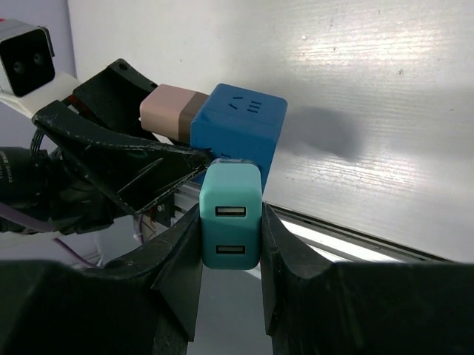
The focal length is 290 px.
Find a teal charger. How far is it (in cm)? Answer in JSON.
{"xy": [231, 190], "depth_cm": 11.8}
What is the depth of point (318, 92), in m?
0.27
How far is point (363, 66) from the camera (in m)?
0.24
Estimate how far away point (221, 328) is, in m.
0.44
